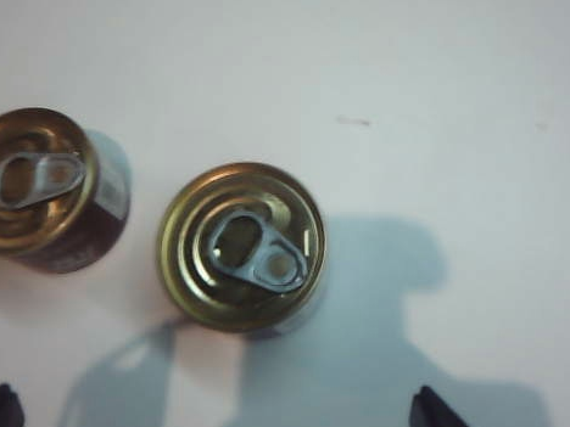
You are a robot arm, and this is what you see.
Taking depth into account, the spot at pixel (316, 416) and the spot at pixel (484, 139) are 12 centimetres apart.
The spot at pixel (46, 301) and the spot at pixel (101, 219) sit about 4 centimetres from each other.
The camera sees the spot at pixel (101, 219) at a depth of 20 centimetres.
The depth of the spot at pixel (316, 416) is 19 centimetres.
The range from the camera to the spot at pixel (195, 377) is 20 centimetres.
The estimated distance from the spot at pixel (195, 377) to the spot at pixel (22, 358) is 7 centimetres.
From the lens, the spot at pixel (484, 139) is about 22 centimetres away.
